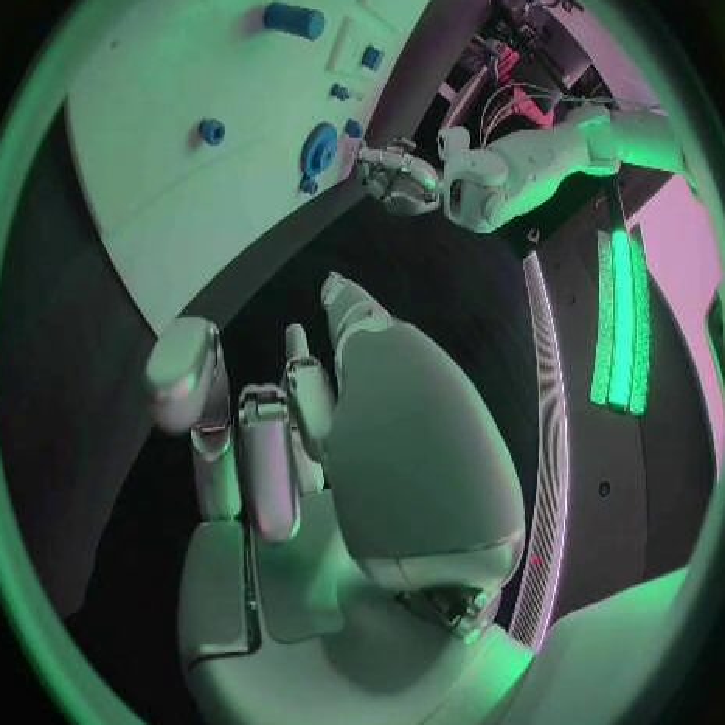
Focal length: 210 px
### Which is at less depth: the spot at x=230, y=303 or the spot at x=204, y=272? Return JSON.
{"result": "spot at x=204, y=272"}

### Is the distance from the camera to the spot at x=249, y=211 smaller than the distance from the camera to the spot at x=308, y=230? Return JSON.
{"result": true}

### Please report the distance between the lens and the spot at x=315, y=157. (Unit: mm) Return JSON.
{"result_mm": 206}

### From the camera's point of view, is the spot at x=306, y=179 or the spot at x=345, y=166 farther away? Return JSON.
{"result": "spot at x=345, y=166"}

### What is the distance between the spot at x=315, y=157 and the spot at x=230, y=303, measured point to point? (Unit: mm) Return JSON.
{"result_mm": 201}

